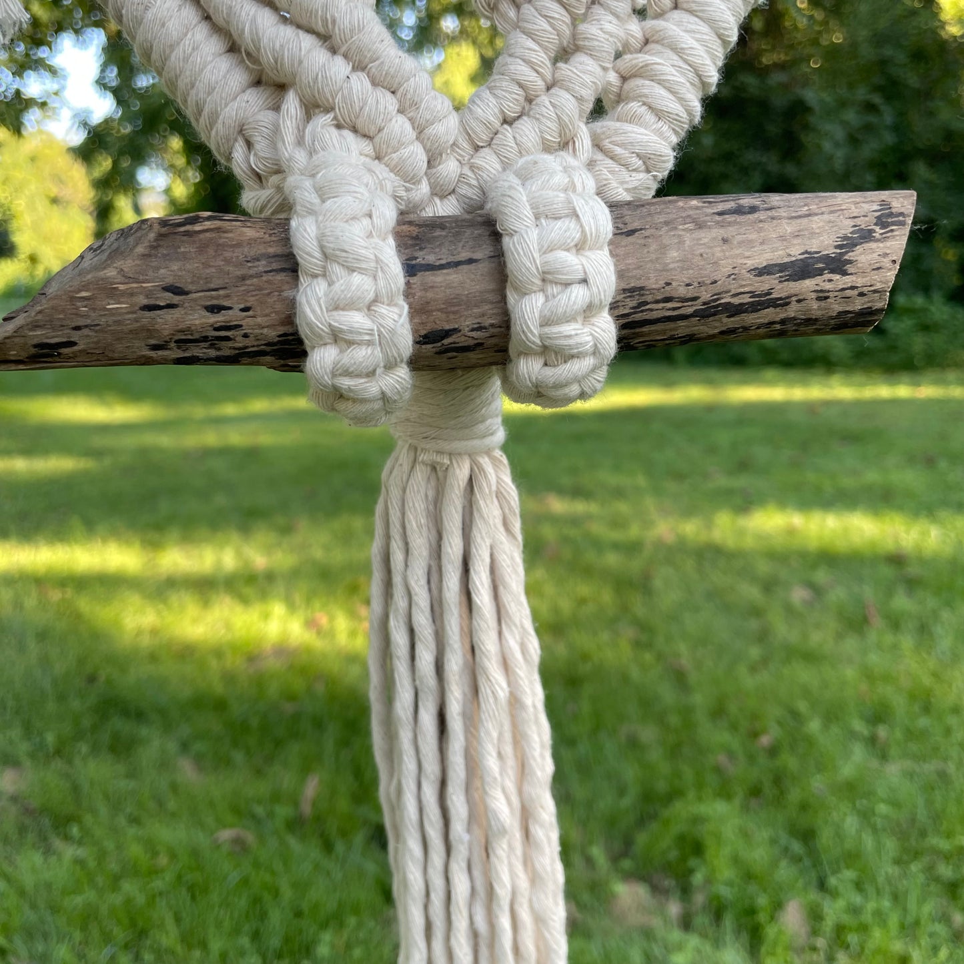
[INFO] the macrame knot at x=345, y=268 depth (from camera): 24 cm
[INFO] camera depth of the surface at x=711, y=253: 25 cm
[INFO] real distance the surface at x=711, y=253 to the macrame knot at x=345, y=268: 7 cm
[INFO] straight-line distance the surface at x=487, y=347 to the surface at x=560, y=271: 2 cm
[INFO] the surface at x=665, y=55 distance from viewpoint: 27 cm
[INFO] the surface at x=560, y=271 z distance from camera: 24 cm
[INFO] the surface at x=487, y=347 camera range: 25 cm
